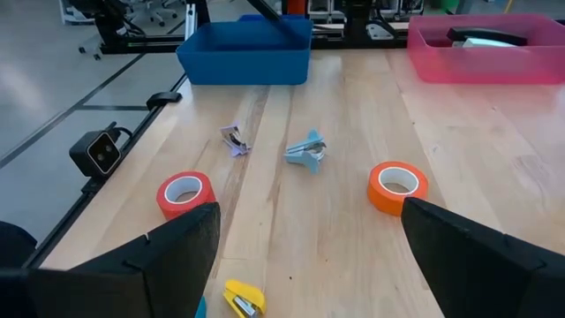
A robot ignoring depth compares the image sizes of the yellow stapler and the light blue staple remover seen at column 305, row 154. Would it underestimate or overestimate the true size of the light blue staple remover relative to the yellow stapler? underestimate
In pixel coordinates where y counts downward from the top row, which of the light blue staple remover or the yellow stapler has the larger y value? the yellow stapler
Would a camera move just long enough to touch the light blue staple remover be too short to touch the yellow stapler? no
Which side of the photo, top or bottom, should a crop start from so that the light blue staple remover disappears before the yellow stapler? top
